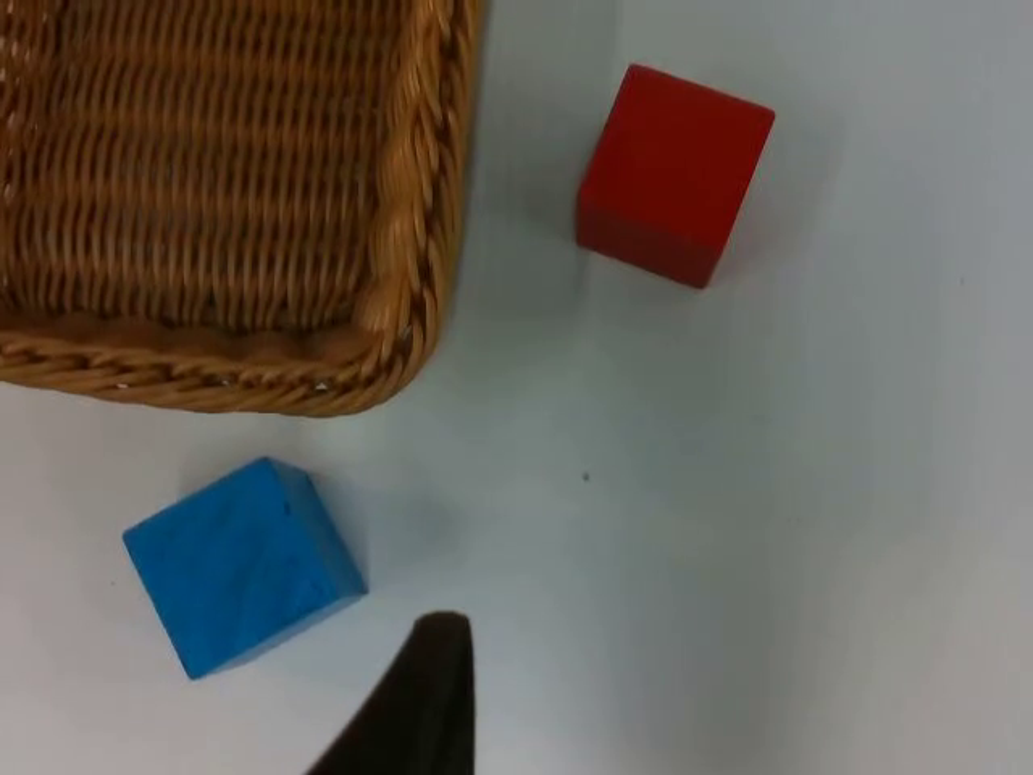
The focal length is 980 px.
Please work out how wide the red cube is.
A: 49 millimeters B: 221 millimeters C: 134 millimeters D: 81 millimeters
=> A
